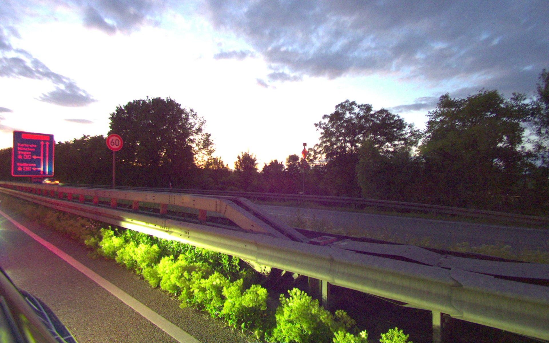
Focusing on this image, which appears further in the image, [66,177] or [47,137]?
[66,177]

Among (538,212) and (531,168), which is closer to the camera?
(538,212)

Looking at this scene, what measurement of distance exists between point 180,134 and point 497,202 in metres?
28.7

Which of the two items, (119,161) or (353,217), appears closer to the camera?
(353,217)

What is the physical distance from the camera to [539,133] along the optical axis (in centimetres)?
1217

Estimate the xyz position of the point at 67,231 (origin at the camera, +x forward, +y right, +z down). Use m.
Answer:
(6.81, -4.86, 1.41)

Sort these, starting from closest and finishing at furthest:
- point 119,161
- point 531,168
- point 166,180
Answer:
point 531,168 < point 166,180 < point 119,161

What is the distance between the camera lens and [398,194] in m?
17.4

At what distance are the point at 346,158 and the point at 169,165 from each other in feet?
65.2

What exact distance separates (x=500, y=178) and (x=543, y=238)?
6882 millimetres

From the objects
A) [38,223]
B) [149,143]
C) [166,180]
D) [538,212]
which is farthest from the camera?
[166,180]

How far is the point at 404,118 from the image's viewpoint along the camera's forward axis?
31.6 meters

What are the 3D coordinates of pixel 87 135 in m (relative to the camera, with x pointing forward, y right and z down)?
(53.50, -34.24, -6.33)

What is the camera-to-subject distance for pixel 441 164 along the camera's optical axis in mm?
16733

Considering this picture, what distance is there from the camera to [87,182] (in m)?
52.9

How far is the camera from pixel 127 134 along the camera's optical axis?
37.4 meters

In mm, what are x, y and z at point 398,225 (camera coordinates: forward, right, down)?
(10498, 4722, 1966)

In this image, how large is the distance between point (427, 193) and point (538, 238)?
875cm

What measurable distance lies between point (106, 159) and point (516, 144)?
46.7m

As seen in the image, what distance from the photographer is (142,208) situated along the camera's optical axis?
7.07 meters

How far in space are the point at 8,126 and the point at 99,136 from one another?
34.7m

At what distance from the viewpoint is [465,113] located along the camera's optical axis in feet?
45.3

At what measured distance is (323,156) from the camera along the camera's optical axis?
35.2 meters
